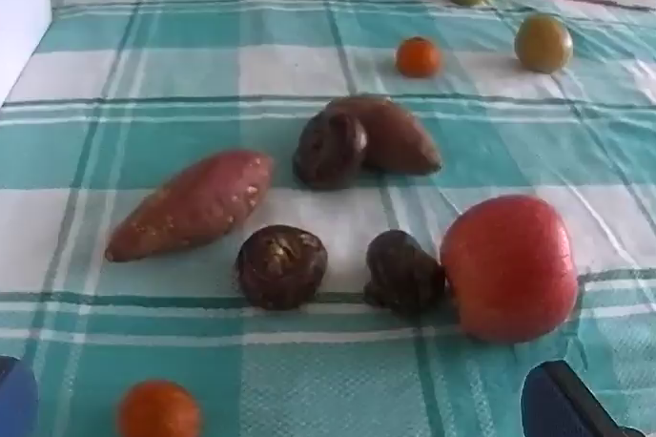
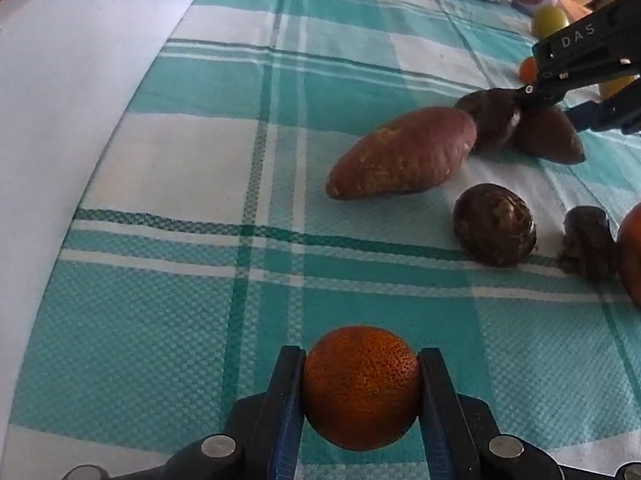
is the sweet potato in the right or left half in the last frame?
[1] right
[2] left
1
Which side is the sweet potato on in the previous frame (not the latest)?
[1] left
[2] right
1
